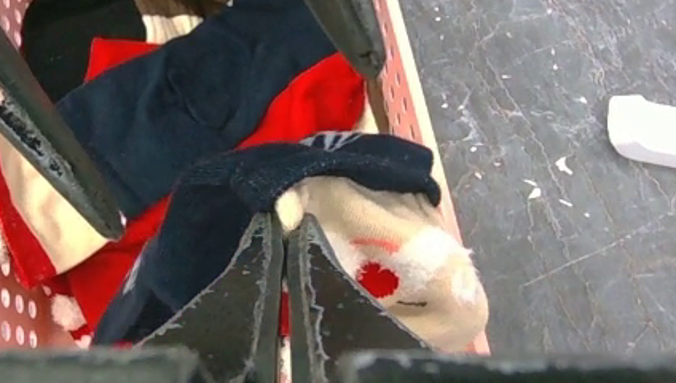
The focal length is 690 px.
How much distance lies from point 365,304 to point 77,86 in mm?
309

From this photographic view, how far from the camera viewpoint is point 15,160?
31.4 centimetres

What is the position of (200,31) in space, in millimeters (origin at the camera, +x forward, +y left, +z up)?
(384, 79, 92)

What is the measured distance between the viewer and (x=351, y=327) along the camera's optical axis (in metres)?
0.086

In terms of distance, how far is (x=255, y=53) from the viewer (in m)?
0.380

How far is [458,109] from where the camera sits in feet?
1.362

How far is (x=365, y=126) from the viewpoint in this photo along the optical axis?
1.209 ft

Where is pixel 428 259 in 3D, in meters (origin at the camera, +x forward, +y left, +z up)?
(0.164, -0.021, -0.016)

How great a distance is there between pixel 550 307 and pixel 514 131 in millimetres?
103

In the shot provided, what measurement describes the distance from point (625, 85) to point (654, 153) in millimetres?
53

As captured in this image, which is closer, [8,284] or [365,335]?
[365,335]

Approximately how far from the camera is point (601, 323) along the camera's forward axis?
0.379 metres

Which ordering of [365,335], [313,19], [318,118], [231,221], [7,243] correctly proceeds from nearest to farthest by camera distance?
[365,335] < [231,221] < [7,243] < [318,118] < [313,19]

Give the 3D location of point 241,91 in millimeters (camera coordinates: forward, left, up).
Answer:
(371, 53, 55)

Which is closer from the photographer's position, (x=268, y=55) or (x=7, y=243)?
(x=7, y=243)

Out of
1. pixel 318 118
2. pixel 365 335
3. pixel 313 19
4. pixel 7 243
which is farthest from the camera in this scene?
pixel 313 19

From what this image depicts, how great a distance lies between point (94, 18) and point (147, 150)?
101 millimetres

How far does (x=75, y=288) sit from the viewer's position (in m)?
0.325

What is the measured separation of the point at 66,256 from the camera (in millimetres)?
317

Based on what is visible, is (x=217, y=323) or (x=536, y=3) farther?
(x=536, y=3)

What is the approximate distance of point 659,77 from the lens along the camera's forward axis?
16.97 inches

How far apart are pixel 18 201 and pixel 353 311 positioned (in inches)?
10.36

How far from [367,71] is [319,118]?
19.6 centimetres
